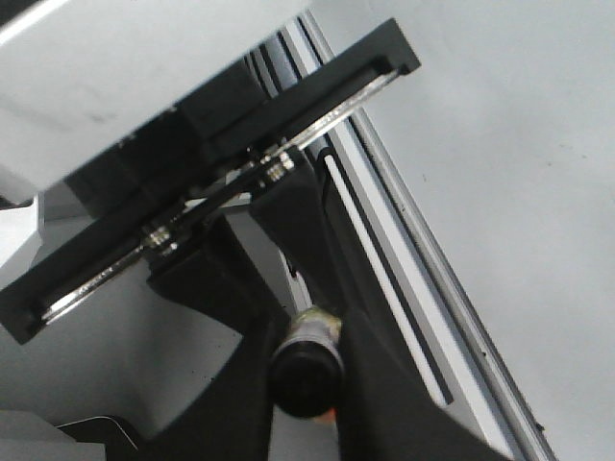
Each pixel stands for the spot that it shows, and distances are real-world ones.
- Find the distance between the spot at [199, 83] and the spot at [328, 173]. Use a full sentence.
- The vector from the spot at [199, 83] to the spot at [328, 173] has a length of 48.3 centimeters.
- Taking depth into account, what's the distance between the spot at [513, 225] and the spot at [542, 424]? Use a full sentence.
- The segment joining the spot at [513, 225] and the spot at [542, 424] has a length of 11.6 centimeters.
- How far is the spot at [346, 429] to the spot at [495, 322]? Reply in plain English.
- Straight-line distance, the spot at [346, 429] to the spot at [495, 322]: 23.3 centimeters.
- Camera distance of the spot at [328, 173]? Use a full sentence.
- Relative to the camera, the spot at [328, 173] sits at a depth of 55.6 centimeters.
- the spot at [513, 225] vs the spot at [445, 102], which is further away
Use a full sentence.
- From the camera's viewpoint, the farther of the spot at [513, 225] and the spot at [445, 102] is the spot at [445, 102].
